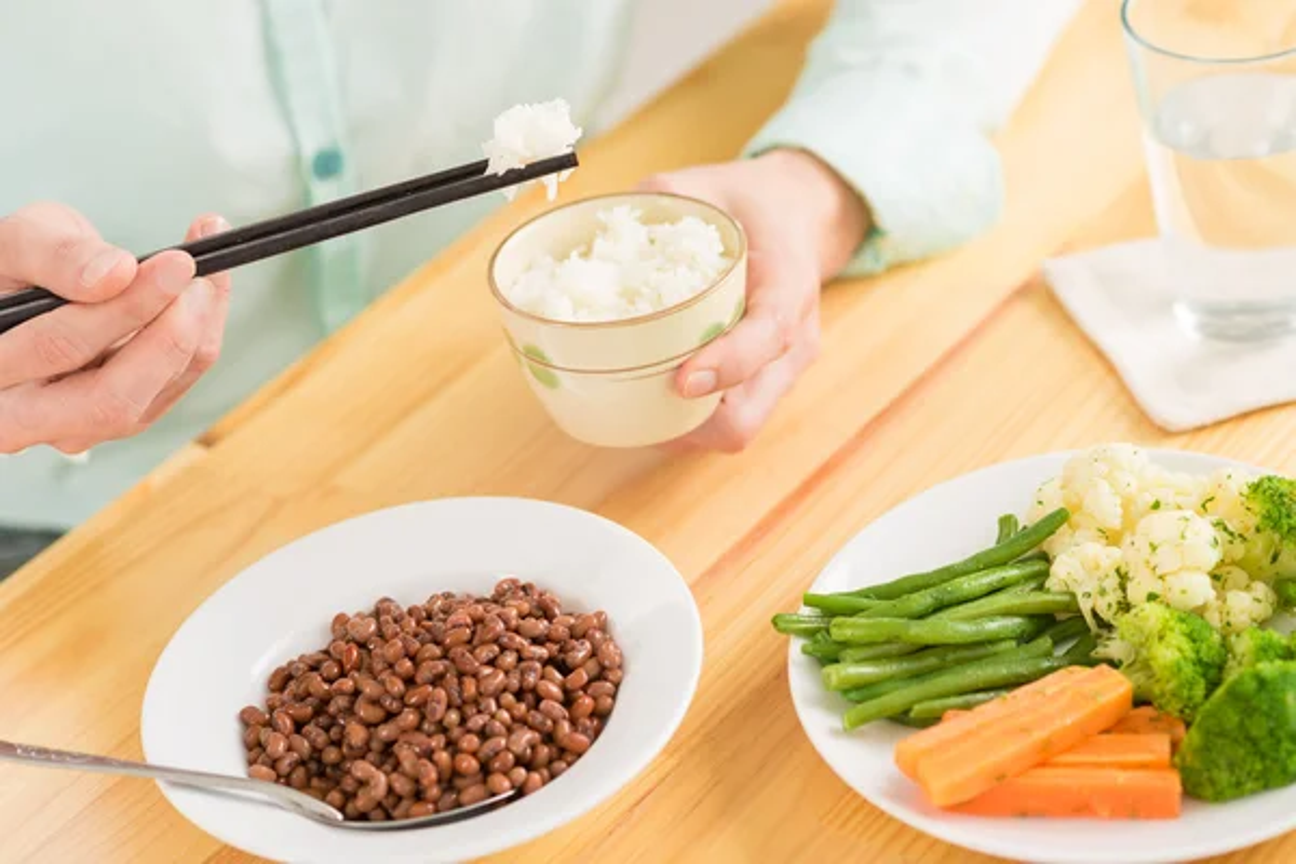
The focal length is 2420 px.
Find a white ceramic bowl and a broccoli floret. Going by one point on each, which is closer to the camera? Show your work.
White ceramic bowl: at (621, 351), depth ~ 104.8 cm
Broccoli floret: at (1169, 657), depth ~ 91.2 cm
Depths: 91.2 < 104.8
Closer: broccoli floret
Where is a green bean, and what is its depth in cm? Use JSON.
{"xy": [970, 562], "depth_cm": 100.5}
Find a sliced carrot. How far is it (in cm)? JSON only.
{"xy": [1081, 795], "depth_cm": 89.0}
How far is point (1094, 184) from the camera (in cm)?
131.8
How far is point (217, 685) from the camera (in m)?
1.003
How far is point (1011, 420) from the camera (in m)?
1.147
